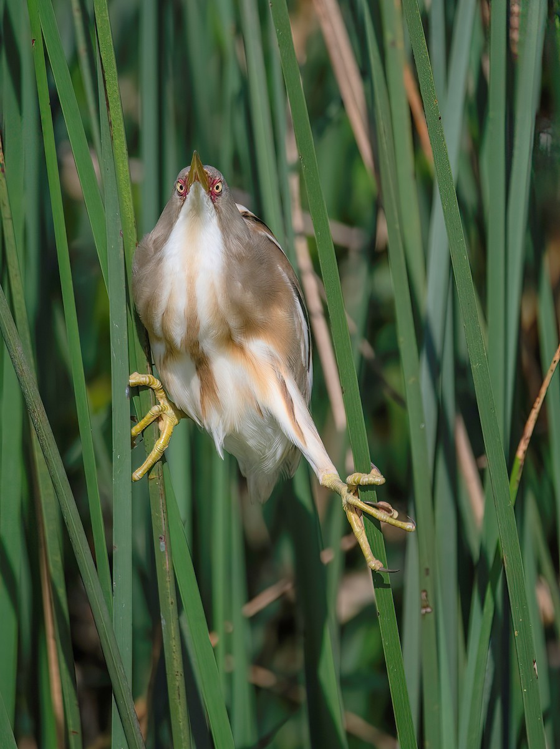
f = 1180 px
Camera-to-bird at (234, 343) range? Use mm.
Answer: Roughly 651 mm from the viewpoint.
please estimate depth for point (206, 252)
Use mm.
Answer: 620 mm from the camera.
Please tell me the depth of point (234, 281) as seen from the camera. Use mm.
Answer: The camera is 629 mm from point (234, 281).
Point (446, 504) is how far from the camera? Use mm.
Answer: Roughly 649 mm from the viewpoint.
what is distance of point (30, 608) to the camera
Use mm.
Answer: Roughly 647 mm from the viewpoint.
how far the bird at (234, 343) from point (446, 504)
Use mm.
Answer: approx 146 mm
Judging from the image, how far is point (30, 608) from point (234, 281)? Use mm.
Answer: Just about 210 mm.
